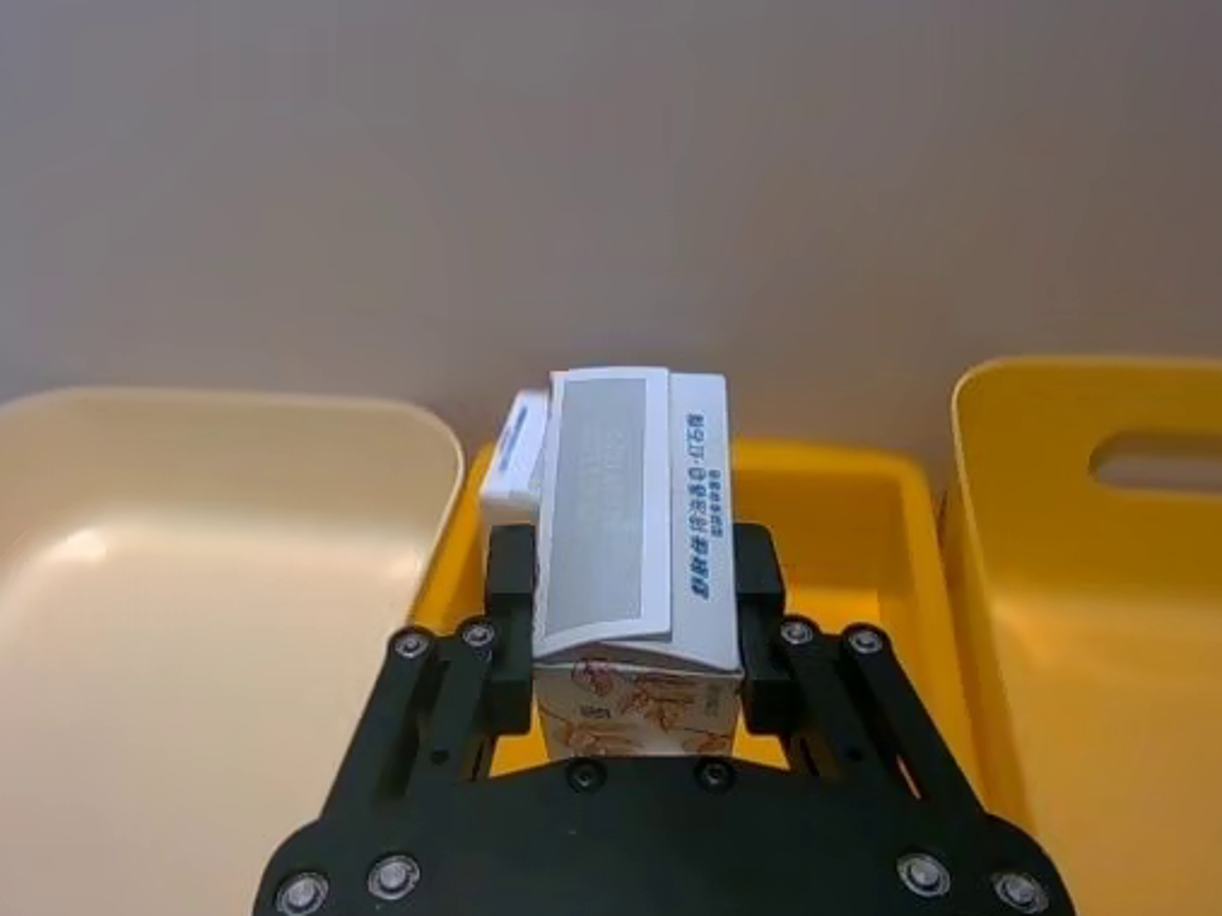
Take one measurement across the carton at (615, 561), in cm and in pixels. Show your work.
Physical span ≈ 3.2 cm
Endpoints: (539, 563), (732, 560)
Span in the image = sqrt((732 - 539)^2 + (563 - 560)^2) = 193 px
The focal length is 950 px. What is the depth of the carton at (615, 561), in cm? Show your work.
Distance from the camera = focal length * physical span / span in the image = 950 * 3.2 / 193 = 15.8 cm
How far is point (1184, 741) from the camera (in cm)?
34.5
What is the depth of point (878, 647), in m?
0.146
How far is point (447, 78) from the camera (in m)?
0.330
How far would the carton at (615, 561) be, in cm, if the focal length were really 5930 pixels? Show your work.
Distance from the camera = focal length * physical span / span in the image = 5930 * 3.2 / 193 = 98.3 cm
